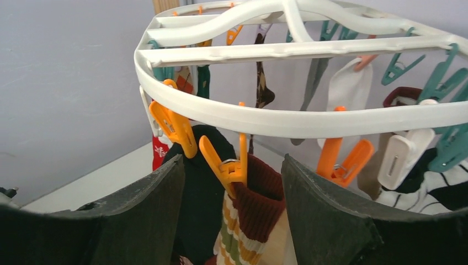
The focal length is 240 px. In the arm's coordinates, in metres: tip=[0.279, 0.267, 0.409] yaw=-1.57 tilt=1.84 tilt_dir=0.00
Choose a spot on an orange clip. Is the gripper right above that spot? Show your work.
Orange clip: at (174, 123)
Where the gripper would land: (233, 159)
Error right in the picture: about -0.047 m
Error up in the picture: about 0.046 m
Picture right, in the arm's axes = (cos(yaw), sin(yaw)) = (cos(-1.57), sin(-1.57)) = (0.001, -1.000)
Picture up, in the arm's axes = (-sin(yaw), cos(yaw)) = (1.000, 0.001)
Move = error right * picture right + error up * picture up = -0.047 * (0.001, -1.000) + 0.046 * (1.000, 0.001) = (0.046, 0.047) m
Goal = tip + move = (0.279, 0.267) + (0.046, 0.047) = (0.325, 0.314) m
Distance to move = sqrt(0.046^2 + 0.047^2) = 0.066 m
Lined up (within 0.02 m)? 0.066 >= 0.02, so no
